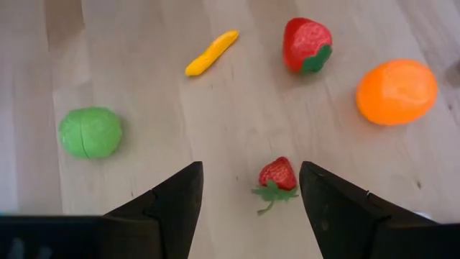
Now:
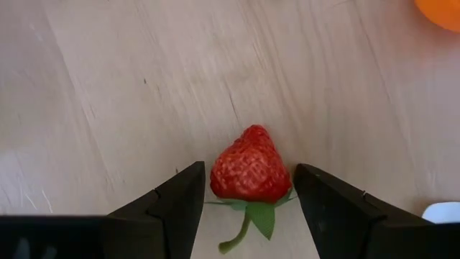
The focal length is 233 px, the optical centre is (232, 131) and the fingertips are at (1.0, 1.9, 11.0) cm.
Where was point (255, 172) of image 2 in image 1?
[283, 173]
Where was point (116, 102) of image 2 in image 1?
[208, 137]
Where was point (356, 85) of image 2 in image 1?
[333, 142]
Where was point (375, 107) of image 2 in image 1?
[343, 155]
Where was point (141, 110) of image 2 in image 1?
[222, 143]
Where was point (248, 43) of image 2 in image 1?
[281, 117]
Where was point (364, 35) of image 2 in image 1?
[336, 119]
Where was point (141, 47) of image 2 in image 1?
[227, 111]
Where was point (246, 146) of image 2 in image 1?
[279, 163]
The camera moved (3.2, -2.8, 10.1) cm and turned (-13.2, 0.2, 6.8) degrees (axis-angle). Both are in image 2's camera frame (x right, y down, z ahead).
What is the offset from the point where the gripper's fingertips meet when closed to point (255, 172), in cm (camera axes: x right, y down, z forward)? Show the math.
In image 1: (283, 173)
Lens distortion: small
With the camera's turn undone = (283, 173) rotated by (13.2, -0.2, -6.8) degrees = (283, 113)
Shift in y = 113 - 172 = -59 px
Pixels from centre = 113 - 131 = -18 px
Depth = (focal length * move down - pixels from centre * move ahead) / shift = (233 * (-2.8) - (-18) * 10.1) / (-59) = (-652.4 - (-181.8)) / (-59) = -470.6 / (-59) = 8.0 cm
Right of the camera = (x - centre x) * depth / focal length = (255 - 232) * 8.0 / 233 = 0.8 cm
Down from the camera = (y - centre y) * depth / focal length = (172 - 131) * 8.0 / 233 = 1.4 cm
From the fingertips = (right, down, depth) - fingertips = (0.8, 1.4, 8.0) - (1.0, 1.9, 11.0) = (-0.2, -0.5, -3.0) cm
Would closing now pinch that exact spot? maybe
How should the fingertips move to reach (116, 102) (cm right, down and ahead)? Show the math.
In image 1: (208, 137)
Lens distortion: small
With the camera's turn undone = (208, 137) rotated by (13.2, -0.2, -6.8) degrees = (204, 86)
Shift in x = 204 - 116 = 88 px
Pixels from centre = 204 - 232 = -28 px
Depth = (focal length * move right - pixels from centre * move ahead) / shift = (233 * 3.2 - (-28) * 10.1) / 88 = (745.6 - (-282.8)) / 88 = 1028.4 / 88 = 11.7 cm
Right of the camera = (x - centre x) * depth / focal length = (116 - 232) * 11.7 / 233 = -5.8 cm
Down from the camera = (y - centre y) * depth / focal length = (102 - 131) * 11.7 / 233 = -1.5 cm
From the fingertips = (right, down, depth) - fingertips = (-5.8, -1.5, 11.7) - (1.0, 1.9, 11.0) = (-6.8, -3.4, 0.7) cm
Would closing now pinch that exact spot? no
